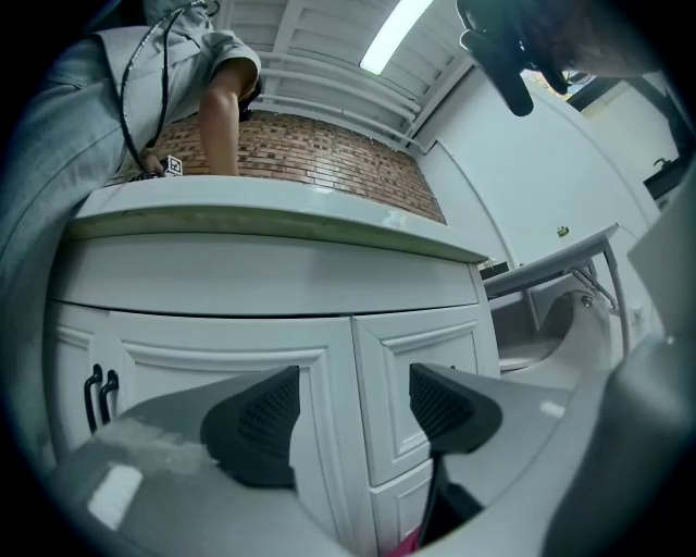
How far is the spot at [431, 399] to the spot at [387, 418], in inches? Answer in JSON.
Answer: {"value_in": 5.5}
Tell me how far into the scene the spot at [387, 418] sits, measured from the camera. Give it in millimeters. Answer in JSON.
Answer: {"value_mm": 156}
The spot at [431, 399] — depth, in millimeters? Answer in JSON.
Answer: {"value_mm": 63}
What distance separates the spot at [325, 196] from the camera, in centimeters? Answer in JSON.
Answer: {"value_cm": 17.4}
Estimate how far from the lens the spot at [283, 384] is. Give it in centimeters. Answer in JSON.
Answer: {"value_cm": 7.0}
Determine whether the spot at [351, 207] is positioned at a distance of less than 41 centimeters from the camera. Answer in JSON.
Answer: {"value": true}
